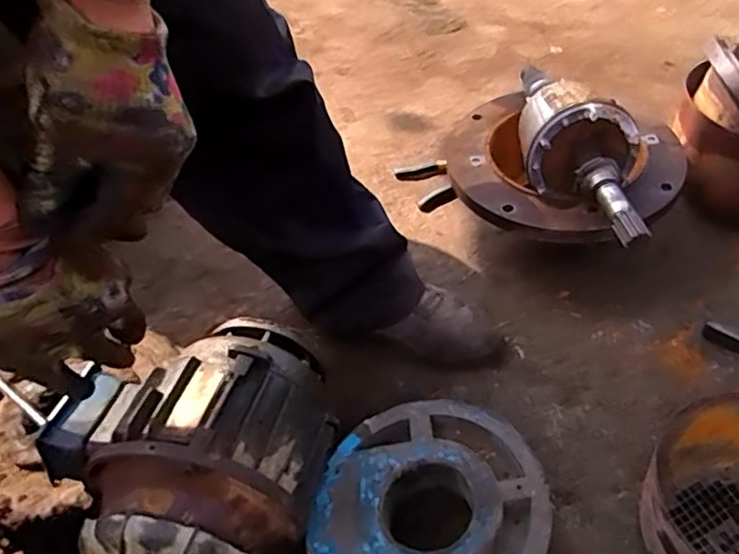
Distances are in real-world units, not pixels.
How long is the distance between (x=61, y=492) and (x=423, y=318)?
17.04 inches

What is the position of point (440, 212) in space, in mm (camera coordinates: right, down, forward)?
(129, -112, 1031)

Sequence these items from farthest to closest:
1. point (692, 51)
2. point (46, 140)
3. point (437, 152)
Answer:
point (692, 51), point (437, 152), point (46, 140)

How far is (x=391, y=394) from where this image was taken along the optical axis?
800mm

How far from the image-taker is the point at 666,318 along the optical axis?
789mm

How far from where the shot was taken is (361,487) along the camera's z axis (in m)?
0.623

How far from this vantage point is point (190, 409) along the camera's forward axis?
581mm

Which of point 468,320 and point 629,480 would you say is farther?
point 468,320

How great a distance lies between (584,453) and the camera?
66.8 cm

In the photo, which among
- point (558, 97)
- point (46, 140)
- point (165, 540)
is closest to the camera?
point (46, 140)

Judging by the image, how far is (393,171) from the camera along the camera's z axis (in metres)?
1.129

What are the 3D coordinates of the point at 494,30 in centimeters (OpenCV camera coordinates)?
(33.2, -64.4, 152.4)

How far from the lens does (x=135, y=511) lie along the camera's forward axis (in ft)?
1.741

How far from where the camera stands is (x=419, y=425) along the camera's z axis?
671 millimetres

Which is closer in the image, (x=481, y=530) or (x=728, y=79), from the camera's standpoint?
(x=481, y=530)

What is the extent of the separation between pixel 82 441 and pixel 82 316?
0.682 ft

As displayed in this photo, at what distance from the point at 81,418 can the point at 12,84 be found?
513mm

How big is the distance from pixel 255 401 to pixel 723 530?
0.505 metres

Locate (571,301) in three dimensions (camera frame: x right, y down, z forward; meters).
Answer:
(0.303, 0.036, 0.851)

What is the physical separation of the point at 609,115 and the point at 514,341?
13.13 inches

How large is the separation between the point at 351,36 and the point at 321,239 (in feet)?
3.370

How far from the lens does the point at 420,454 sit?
64.2cm

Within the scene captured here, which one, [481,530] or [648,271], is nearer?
[481,530]
